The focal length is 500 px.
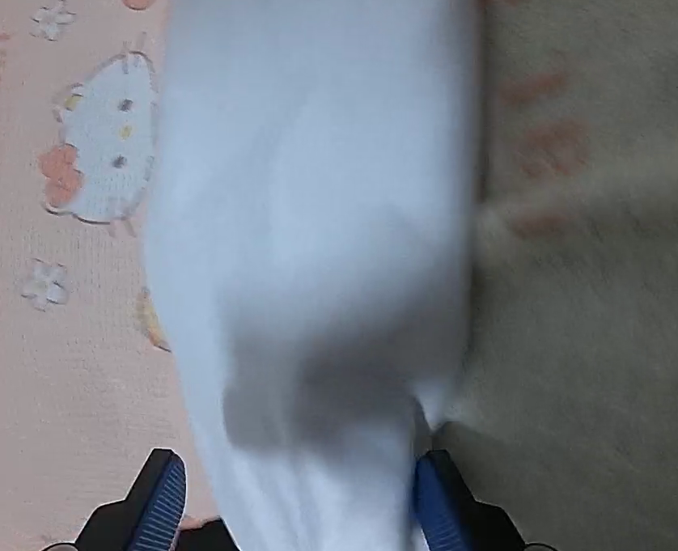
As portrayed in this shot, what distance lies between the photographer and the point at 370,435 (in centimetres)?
11.7

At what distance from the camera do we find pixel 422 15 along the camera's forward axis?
0.095 meters

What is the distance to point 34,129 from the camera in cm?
44.7

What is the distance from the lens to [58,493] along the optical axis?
1.607ft

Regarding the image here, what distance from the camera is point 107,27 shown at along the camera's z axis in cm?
44.4

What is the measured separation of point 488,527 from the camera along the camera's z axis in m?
0.082

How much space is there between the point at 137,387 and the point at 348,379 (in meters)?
0.440

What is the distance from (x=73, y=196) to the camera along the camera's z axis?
45.7cm

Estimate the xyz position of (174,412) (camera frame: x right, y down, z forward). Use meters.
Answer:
(-0.172, 0.142, 0.490)

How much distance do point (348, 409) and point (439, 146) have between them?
65 mm

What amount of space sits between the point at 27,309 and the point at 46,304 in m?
0.024

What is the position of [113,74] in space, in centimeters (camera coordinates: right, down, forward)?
(-22.4, -21.2, 44.4)

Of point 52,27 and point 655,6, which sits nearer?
point 655,6

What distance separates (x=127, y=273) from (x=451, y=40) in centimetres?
44.0

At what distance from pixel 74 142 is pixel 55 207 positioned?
0.071m

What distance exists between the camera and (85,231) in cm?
46.1

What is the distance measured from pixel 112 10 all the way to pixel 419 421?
52.7 centimetres

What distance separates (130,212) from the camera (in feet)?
1.466

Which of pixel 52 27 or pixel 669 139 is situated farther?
pixel 52 27

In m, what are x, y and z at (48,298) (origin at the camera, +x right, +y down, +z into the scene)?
(-0.309, 0.020, 0.468)
